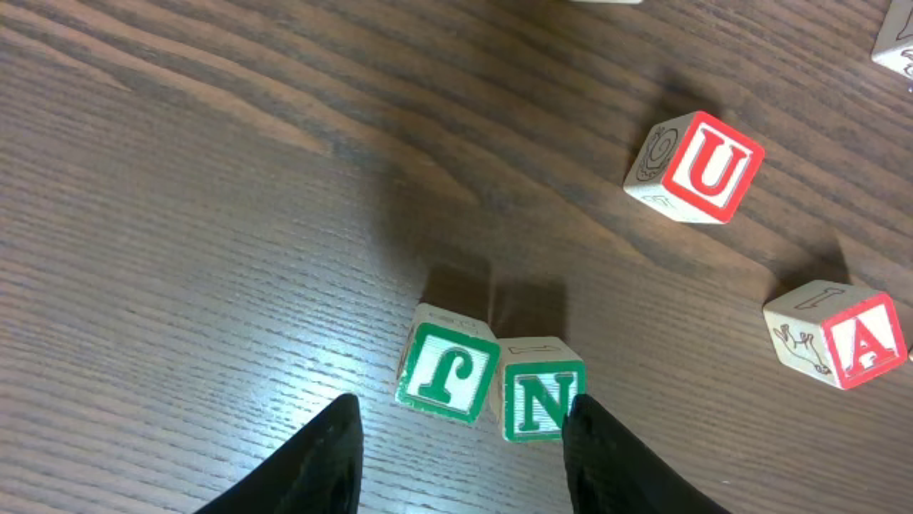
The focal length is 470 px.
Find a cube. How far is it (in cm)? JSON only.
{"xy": [451, 351], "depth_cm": 15.7}
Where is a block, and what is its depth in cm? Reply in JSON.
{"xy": [699, 162], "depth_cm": 16.0}
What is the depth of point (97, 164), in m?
0.167
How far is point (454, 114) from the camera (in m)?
0.179
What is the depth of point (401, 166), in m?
0.179
